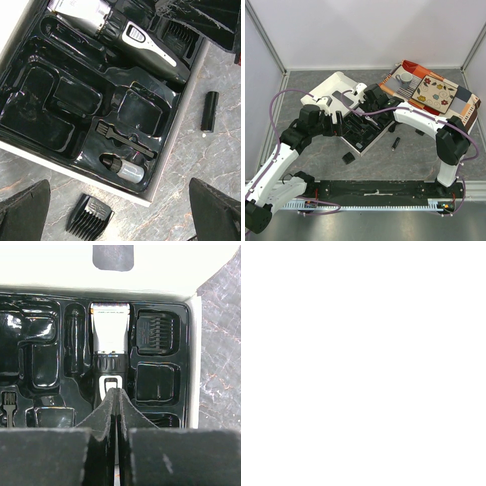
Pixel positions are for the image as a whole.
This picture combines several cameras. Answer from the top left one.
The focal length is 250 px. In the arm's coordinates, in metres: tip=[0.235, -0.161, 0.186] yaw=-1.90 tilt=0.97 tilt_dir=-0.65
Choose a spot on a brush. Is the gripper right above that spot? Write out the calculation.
Brush: at (124, 138)
Going straight down, the gripper lands at: (73, 173)
Offset right in the picture ≈ 0.062 m
Offset up in the picture ≈ 0.037 m
Picture right, in the arm's axes = (cos(yaw), sin(yaw)) = (cos(-1.90), sin(-1.90)) = (-0.323, -0.946)
Picture up, in the arm's axes = (-sin(yaw), cos(yaw)) = (0.946, -0.323)
Move = offset right · picture right + offset up · picture up = 0.062 · (-0.323, -0.946) + 0.037 · (0.946, -0.323) = (0.015, -0.071) m
New position = tip + move = (0.235, -0.161) + (0.015, -0.071) = (0.250, -0.232) m
Distance to move = √(0.015² + (-0.071)²) = 0.073 m
Lined up (within 0.02 m)? 0.073 ≥ 0.02, so no
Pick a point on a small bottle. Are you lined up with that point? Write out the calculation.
Small bottle: at (128, 168)
Going straight down, the gripper lands at: (73, 173)
Offset right in the picture ≈ 0.065 m
Offset up in the picture ≈ 0.002 m
Picture right, in the arm's axes = (cos(yaw), sin(yaw)) = (cos(-1.90), sin(-1.90)) = (-0.323, -0.946)
Picture up, in the arm's axes = (-sin(yaw), cos(yaw)) = (0.946, -0.323)
Move = offset right · picture right + offset up · picture up = 0.065 · (-0.323, -0.946) + 0.002 · (0.946, -0.323) = (-0.019, -0.062) m
New position = tip + move = (0.235, -0.161) + (-0.019, -0.062) = (0.216, -0.223) m
Distance to move = √((-0.019)² + (-0.062)²) = 0.065 m
Lined up (within 0.02 m)? 0.065 ≥ 0.02, so no
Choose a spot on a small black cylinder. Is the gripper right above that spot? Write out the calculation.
Small black cylinder: at (208, 111)
Going straight down, the gripper lands at: (73, 173)
Offset right in the picture ≈ 0.233 m
Offset up in the picture ≈ 0.088 m
Picture right, in the arm's axes = (cos(yaw), sin(yaw)) = (cos(-1.90), sin(-1.90)) = (-0.323, -0.946)
Picture up, in the arm's axes = (-sin(yaw), cos(yaw)) = (0.946, -0.323)
Move = offset right · picture right + offset up · picture up = 0.233 · (-0.323, -0.946) + 0.088 · (0.946, -0.323) = (0.008, -0.249) m
New position = tip + move = (0.235, -0.161) + (0.008, -0.249) = (0.243, -0.410) m
Distance to move = √(0.008² + (-0.249)²) = 0.249 m
Lined up (within 0.02 m)? 0.249 ≥ 0.02, so no
